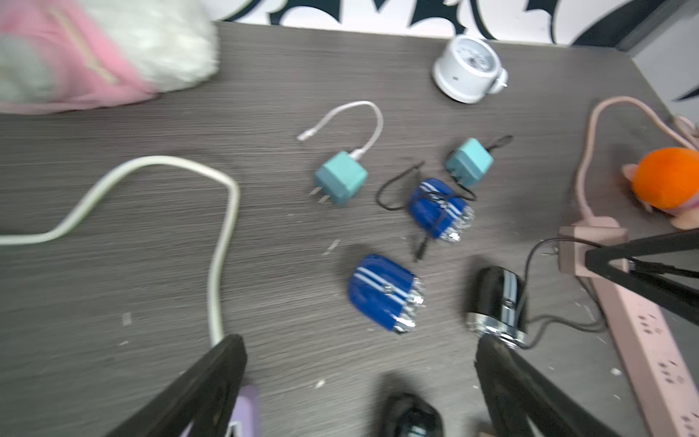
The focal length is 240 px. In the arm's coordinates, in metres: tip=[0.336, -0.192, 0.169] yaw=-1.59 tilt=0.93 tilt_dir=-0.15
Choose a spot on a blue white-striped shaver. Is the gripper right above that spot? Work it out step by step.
Blue white-striped shaver: at (384, 292)
Where the gripper would land: (328, 340)
Offset right in the picture ≈ 0.047 m
Offset up in the picture ≈ 0.038 m
Picture right, in the arm's axes = (cos(yaw), sin(yaw)) = (cos(-1.59), sin(-1.59)) = (-0.019, -1.000)
Picture up, in the arm's axes = (-sin(yaw), cos(yaw)) = (1.000, -0.019)
Move = offset right × picture right + offset up × picture up = 0.047 × (-0.019, -1.000) + 0.038 × (1.000, -0.019) = (0.037, -0.048) m
Goal = tip + move = (0.336, -0.192) + (0.037, -0.048) = (0.373, -0.240) m
Length of the move = √(0.037² + (-0.048)²) = 0.061 m
Lined up (within 0.02 m)? 0.061 ≥ 0.02, so no
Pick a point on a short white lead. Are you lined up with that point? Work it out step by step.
Short white lead: at (378, 129)
Where the gripper would land: (328, 340)
Offset right in the picture ≈ 0.057 m
Offset up in the picture ≈ 0.246 m
Picture right, in the arm's axes = (cos(yaw), sin(yaw)) = (cos(-1.59), sin(-1.59)) = (-0.019, -1.000)
Picture up, in the arm's axes = (-sin(yaw), cos(yaw)) = (1.000, -0.019)
Move = offset right × picture right + offset up × picture up = 0.057 × (-0.019, -1.000) + 0.246 × (1.000, -0.019) = (0.245, -0.062) m
Goal = tip + move = (0.336, -0.192) + (0.245, -0.062) = (0.581, -0.254) m
Length of the move = √(0.245² + (-0.062)²) = 0.253 m
Lined up (within 0.02 m)? 0.253 ≥ 0.02, so no
